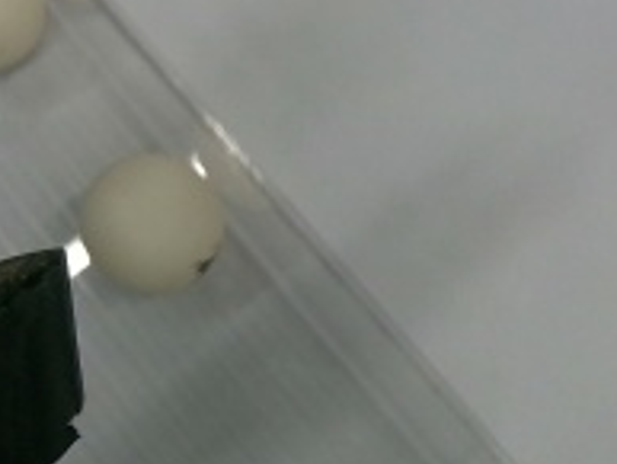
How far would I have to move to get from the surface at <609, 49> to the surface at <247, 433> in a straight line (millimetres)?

It's about 182 mm.

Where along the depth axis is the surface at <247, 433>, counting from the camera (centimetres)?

Depth: 21.4 cm.

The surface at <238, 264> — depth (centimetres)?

Maybe 22.6 cm.

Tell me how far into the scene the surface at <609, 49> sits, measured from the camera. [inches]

Maybe 9.6 in.

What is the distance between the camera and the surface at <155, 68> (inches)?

Roughly 9.5 in from the viewpoint.

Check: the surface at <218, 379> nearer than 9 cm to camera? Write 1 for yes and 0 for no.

0

